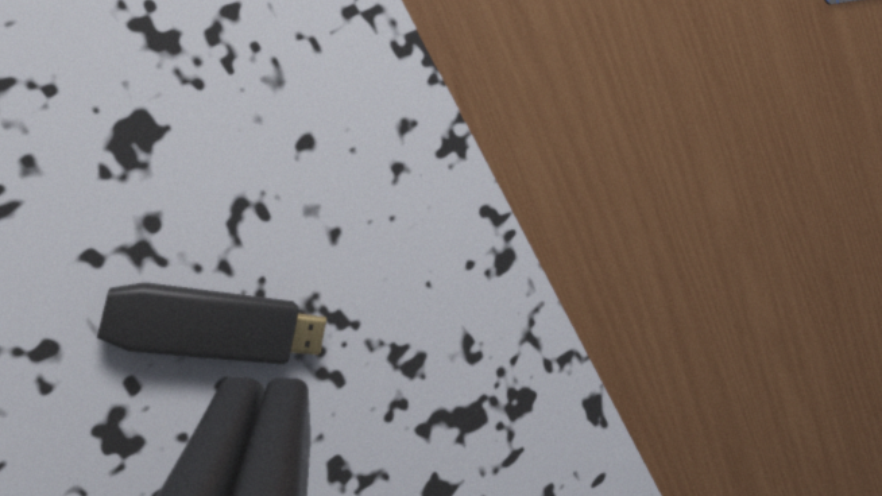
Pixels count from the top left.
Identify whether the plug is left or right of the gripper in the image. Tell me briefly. Left, I think.
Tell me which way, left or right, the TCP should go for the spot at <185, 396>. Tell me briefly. Looks like left.
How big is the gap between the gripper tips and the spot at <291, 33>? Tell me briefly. The spot at <291, 33> is 7.8 cm away.
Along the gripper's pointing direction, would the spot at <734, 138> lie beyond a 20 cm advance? nope
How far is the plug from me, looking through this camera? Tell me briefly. I'd estimate 11.7 cm.
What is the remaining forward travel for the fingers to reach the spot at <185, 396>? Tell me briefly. 1.6 cm from the fingertips.
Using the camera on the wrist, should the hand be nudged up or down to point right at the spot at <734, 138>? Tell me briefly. Should be up.
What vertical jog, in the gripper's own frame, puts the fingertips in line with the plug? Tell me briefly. Estimate: 0.4 cm up.
